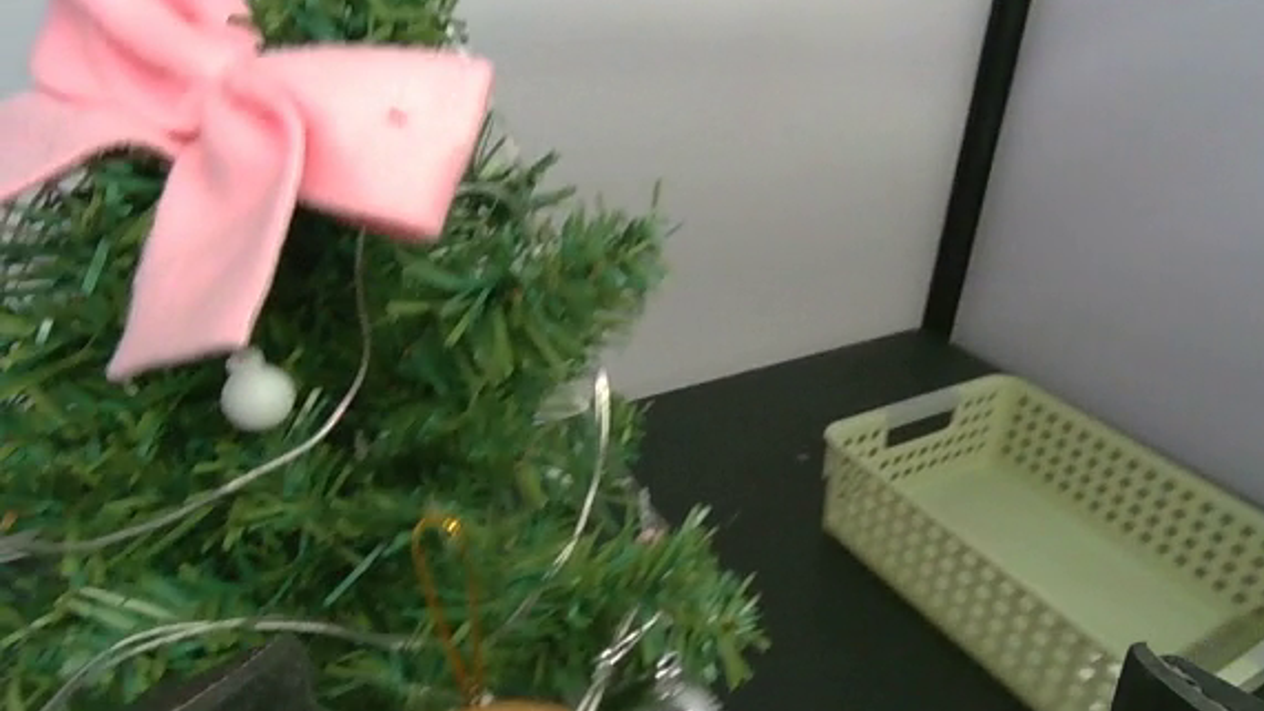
Question: Turn this picture upside down. Is the pink felt bow at <144, 60> then on the left or right of the tree at <494, 315>?
Answer: right

Question: If a text caption were centered exactly between the pink felt bow at <144, 60> and the tree at <494, 315>, on which side of the caption would the tree at <494, 315> be: right or left?
Answer: right

Question: Rotate this image 180 degrees: would the tree at <494, 315> then appear lower than the pink felt bow at <144, 60>?
Answer: no

